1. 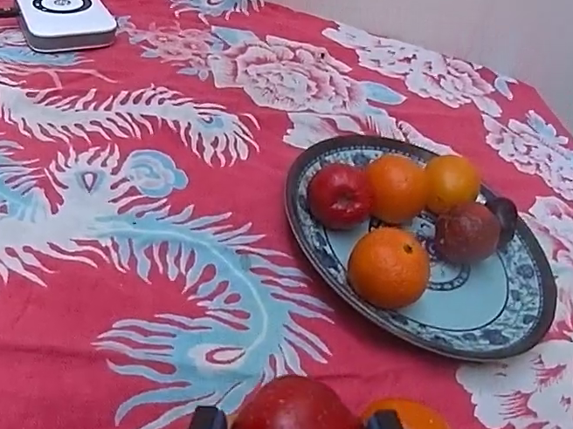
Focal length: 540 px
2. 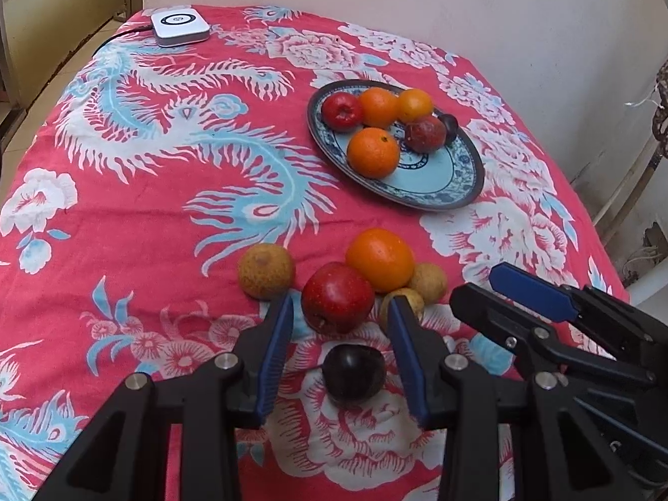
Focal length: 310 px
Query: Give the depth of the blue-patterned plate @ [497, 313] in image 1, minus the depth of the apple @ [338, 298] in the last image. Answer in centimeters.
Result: 12.4cm
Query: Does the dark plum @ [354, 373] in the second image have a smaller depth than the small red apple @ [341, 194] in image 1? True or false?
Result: true
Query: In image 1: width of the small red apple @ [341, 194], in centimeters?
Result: 2.9cm
